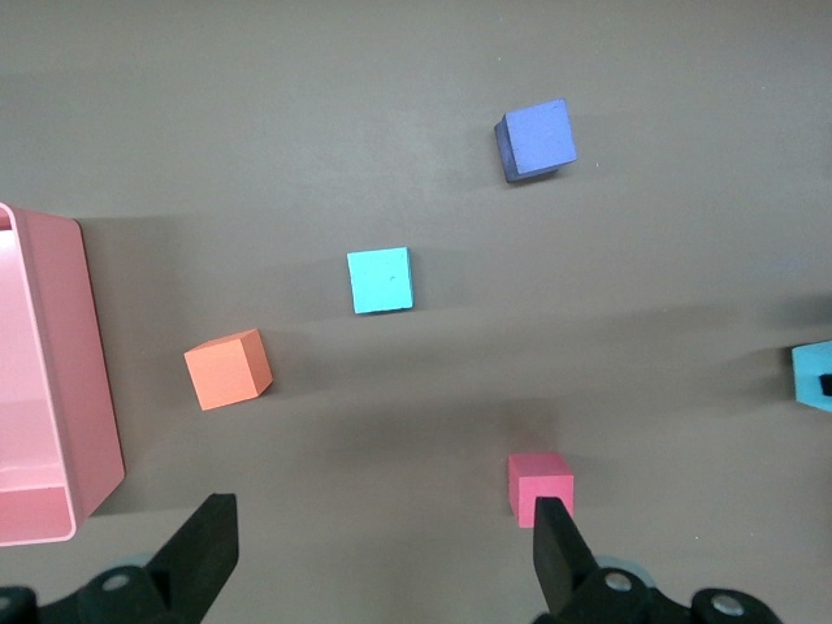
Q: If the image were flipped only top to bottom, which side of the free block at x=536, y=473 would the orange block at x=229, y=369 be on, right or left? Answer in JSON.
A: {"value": "left"}
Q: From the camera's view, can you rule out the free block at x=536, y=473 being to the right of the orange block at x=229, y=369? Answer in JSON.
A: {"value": "no"}
